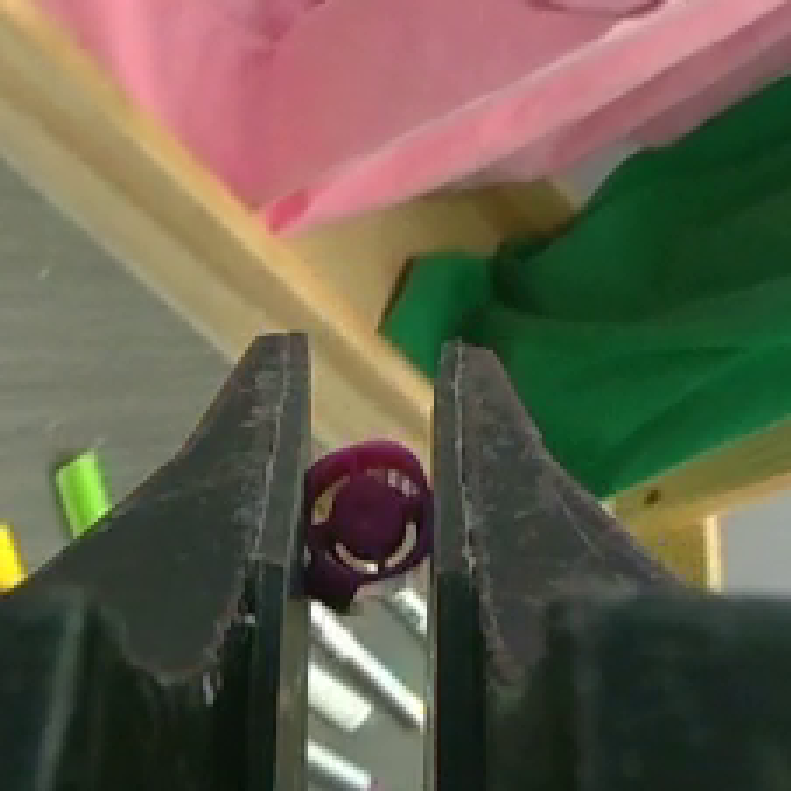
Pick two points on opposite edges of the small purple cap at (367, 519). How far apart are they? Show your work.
Actual size: about 1.3 cm
Edges: (367, 442), (367, 589)
Size in pixels = 589 - 442 = 147 px
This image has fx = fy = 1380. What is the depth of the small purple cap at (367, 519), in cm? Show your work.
Depth = focal length * actual size / size in pixels = 1380 * 1.3 / 147 = 12.2 cm
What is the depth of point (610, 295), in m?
0.678
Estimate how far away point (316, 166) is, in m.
0.538
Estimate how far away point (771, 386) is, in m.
0.568
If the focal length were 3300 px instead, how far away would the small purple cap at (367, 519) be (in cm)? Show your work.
Depth = focal length * actual size / size in pixels = 3300 * 1.3 / 147 = 29.2 cm
